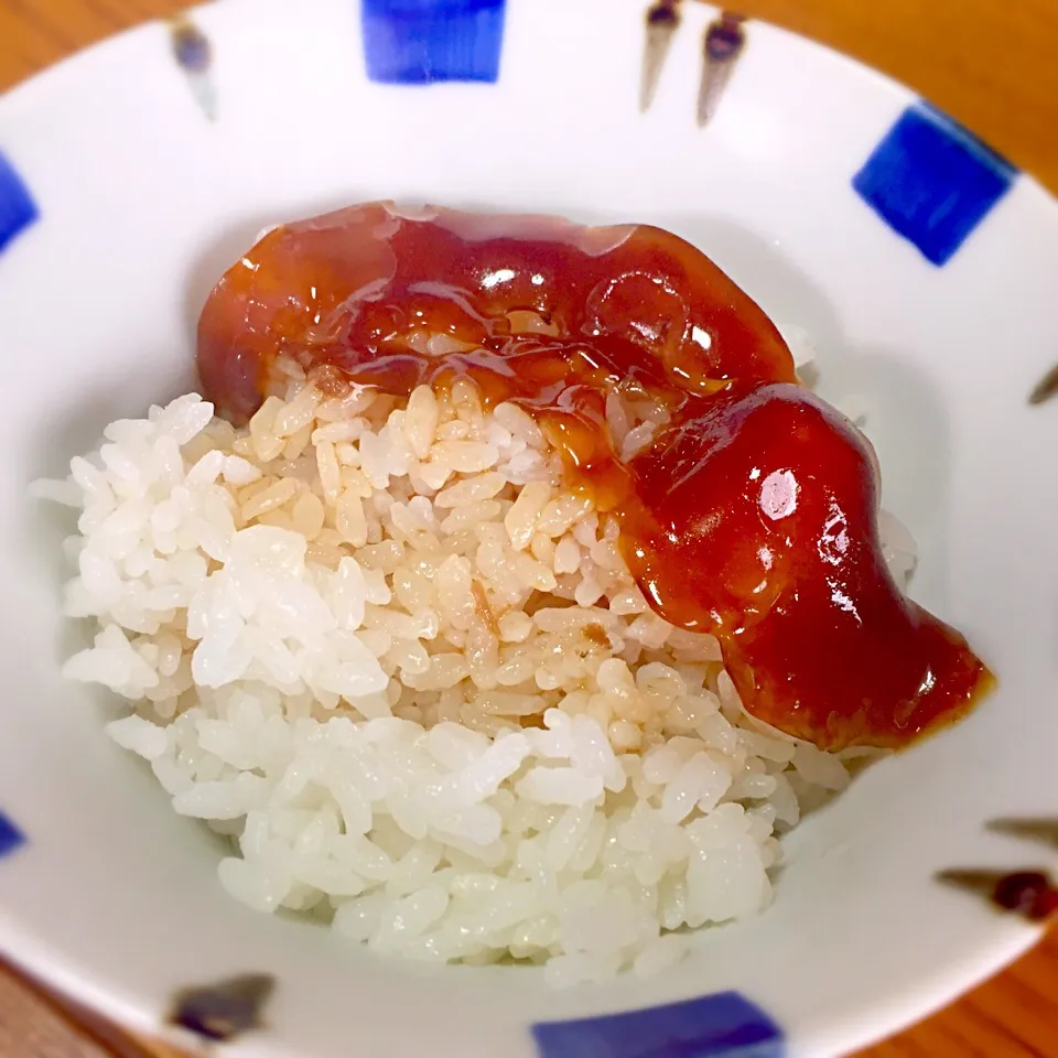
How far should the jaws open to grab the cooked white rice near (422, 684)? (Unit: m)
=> 0.083
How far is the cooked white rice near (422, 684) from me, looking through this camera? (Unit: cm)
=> 17.1
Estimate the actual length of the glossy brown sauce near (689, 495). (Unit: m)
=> 0.089
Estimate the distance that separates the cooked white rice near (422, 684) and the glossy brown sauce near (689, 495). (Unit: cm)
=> 3.3
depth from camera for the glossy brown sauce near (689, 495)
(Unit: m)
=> 0.169
